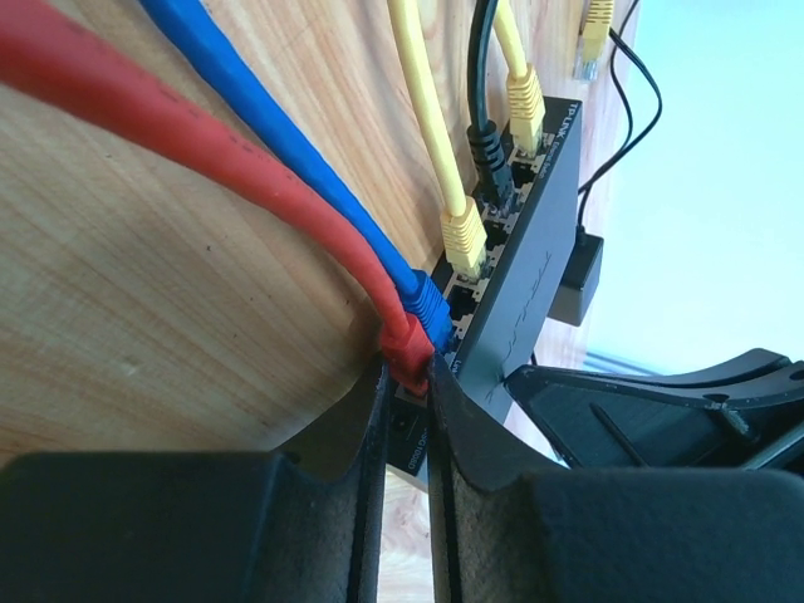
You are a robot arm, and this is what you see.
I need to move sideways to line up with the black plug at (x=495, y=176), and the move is 2.9 cm to the right.
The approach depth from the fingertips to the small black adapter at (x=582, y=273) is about 15.9 cm.
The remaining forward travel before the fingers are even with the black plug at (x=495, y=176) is 5.9 cm.
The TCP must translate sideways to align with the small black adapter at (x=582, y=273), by 12.0 cm to the right.
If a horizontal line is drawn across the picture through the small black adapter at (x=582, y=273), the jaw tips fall below it.
